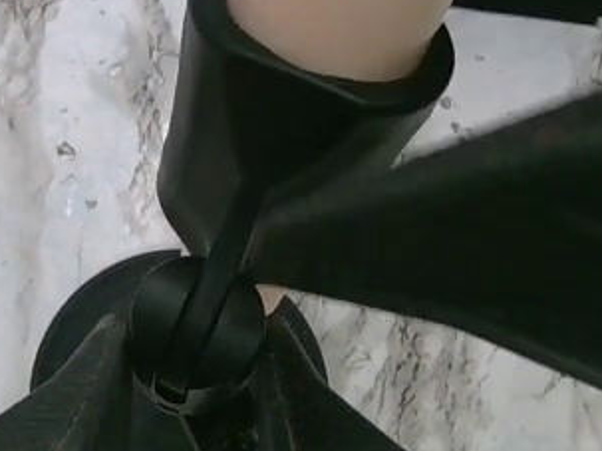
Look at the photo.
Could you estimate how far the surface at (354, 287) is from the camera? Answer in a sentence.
The surface at (354, 287) has a depth from the camera of 101 mm.

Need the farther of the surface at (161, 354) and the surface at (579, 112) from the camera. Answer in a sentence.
Of the surface at (161, 354) and the surface at (579, 112), the more distant from the viewpoint is the surface at (161, 354).

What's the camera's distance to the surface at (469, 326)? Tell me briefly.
The depth of the surface at (469, 326) is 102 mm.

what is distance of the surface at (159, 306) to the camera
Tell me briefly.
The surface at (159, 306) sits 124 mm from the camera.

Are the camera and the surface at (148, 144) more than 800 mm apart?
no

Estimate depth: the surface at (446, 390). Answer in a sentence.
The camera's distance to the surface at (446, 390) comes out to 321 mm.

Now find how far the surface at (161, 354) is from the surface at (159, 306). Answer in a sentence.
The estimated distance from the surface at (161, 354) to the surface at (159, 306) is 8 mm.

